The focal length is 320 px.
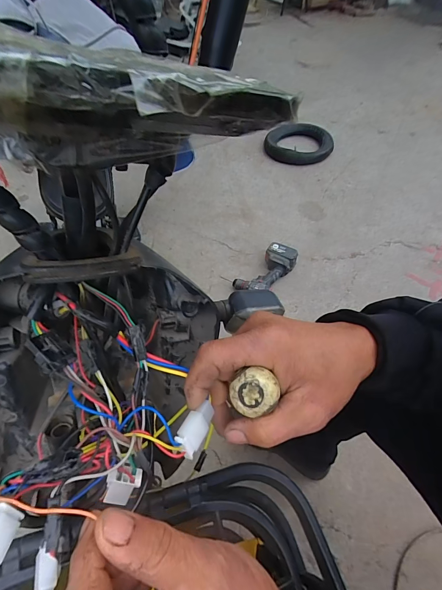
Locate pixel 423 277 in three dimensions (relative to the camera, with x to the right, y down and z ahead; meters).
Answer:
(0.735, -0.064, 1.152)

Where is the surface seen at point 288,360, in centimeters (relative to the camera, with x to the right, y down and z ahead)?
(4.5, 4.3, 20.9)

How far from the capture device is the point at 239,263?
1.220 meters

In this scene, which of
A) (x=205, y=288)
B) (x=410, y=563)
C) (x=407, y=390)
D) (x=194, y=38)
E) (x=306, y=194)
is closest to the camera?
(x=407, y=390)

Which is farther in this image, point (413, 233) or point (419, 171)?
point (419, 171)

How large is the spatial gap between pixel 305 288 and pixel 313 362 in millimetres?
952

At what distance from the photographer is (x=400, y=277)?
1.161m

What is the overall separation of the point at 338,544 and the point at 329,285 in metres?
0.751

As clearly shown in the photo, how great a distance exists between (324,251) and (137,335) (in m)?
1.134

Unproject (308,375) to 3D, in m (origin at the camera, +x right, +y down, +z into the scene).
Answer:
(0.058, 0.053, 0.210)

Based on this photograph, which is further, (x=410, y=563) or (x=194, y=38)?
(x=194, y=38)

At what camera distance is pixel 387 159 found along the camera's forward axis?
162.4 centimetres

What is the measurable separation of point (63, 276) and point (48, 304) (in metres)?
0.032

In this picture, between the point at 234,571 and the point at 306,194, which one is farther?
the point at 306,194

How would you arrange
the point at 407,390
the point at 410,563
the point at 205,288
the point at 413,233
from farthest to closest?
1. the point at 413,233
2. the point at 205,288
3. the point at 410,563
4. the point at 407,390

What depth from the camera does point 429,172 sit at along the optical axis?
5.047ft

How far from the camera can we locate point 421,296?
1139 mm

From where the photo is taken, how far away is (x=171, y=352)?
26.5 cm

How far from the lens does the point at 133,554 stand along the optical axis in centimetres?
14.2

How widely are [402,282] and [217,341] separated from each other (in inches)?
45.66

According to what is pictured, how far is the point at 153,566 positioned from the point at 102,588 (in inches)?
0.86

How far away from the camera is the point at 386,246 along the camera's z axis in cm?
125.3

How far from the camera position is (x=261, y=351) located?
8.13 inches
